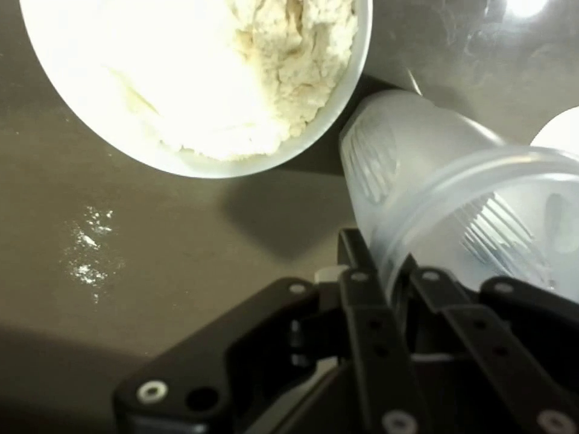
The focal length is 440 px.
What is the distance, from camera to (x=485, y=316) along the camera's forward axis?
102 mm

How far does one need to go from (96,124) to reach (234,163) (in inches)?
2.93

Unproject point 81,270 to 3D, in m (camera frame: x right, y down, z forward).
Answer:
(-0.174, 0.045, 0.371)

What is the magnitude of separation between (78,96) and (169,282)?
19.2 centimetres

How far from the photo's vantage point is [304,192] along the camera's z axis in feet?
1.109

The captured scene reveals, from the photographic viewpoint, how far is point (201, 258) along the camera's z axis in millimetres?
368

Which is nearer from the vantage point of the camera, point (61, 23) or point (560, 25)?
point (61, 23)

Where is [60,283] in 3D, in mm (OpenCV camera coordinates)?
(-194, 57, 377)

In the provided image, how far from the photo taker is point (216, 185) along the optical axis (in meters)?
0.333

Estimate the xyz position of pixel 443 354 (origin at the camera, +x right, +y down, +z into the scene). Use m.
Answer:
(0.037, 0.033, 0.105)

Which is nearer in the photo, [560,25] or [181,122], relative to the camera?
[181,122]

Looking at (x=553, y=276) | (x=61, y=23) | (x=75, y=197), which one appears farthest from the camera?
(x=75, y=197)

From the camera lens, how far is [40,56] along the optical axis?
0.706ft

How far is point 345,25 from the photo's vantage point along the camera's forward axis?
21.8 cm

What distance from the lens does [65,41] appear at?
0.217m

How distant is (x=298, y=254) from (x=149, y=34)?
0.680 feet

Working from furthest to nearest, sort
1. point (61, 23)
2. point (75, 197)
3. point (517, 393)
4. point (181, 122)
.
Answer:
point (75, 197)
point (181, 122)
point (61, 23)
point (517, 393)

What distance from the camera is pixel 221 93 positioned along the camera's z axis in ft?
0.788

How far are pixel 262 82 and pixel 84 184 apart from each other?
6.84 inches

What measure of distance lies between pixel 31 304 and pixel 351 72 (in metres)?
0.340

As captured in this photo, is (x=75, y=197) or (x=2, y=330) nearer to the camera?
(x=75, y=197)

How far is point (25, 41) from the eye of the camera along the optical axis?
0.276 m

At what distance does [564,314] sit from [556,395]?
42 millimetres
